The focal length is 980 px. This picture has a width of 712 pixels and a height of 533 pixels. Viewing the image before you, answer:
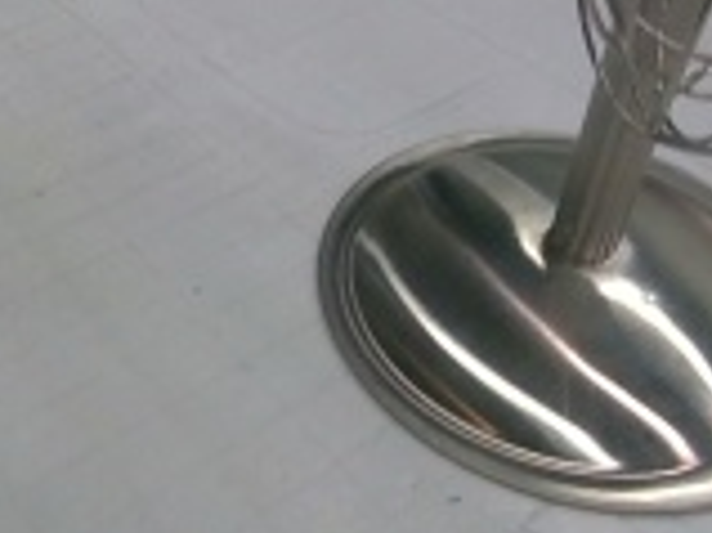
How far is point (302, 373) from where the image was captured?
0.271 metres

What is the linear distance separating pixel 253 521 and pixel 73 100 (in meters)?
0.184

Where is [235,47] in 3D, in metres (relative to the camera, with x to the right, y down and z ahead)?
(-0.049, -0.089, 0.385)

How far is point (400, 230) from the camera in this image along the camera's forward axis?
12.12 inches

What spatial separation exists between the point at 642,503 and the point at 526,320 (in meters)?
0.055

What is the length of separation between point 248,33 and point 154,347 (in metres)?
0.168

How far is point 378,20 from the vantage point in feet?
1.332

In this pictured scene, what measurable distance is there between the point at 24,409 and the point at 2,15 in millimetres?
209

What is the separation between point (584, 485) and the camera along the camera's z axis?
0.253 m

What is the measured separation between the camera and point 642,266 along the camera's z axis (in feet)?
0.970

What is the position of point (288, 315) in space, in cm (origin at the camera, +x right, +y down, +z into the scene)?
(-2.0, 1.4, 28.5)

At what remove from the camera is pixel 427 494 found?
0.249m

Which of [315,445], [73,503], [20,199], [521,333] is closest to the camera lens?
[73,503]

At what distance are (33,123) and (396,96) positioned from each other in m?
0.135

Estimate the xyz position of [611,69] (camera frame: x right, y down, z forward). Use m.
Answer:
(0.062, -0.049, 0.251)

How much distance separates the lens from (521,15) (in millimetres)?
417

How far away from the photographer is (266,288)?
292 millimetres

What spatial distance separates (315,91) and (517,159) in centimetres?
7.9

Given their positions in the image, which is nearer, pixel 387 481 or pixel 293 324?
pixel 387 481

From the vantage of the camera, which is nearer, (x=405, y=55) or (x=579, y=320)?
(x=579, y=320)

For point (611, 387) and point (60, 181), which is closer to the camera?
point (611, 387)

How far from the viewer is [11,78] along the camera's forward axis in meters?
0.357

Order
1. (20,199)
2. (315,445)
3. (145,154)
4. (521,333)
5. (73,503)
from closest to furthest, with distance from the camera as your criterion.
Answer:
(73,503), (315,445), (521,333), (20,199), (145,154)
